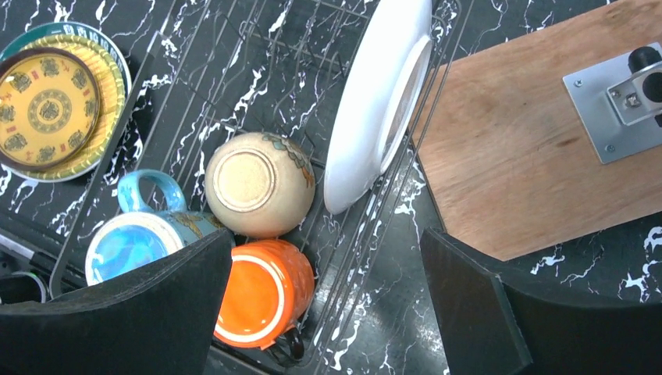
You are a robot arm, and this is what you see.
To find the brown wooden board located at (531, 148) in a copy of this photo rotated 180 degrees, should you look on the right or left?
left
Should a hand pushing the metal bracket toward the gripper rest on its right side, camera's view?
yes
If the orange mug stays put and the metal bracket is nudged so they separate, which way is the metal bracket nudged, left or right, as the camera sees it?
right
If this photo were mirrored horizontally, on which side of the gripper would the orange mug appear, left or right?
right
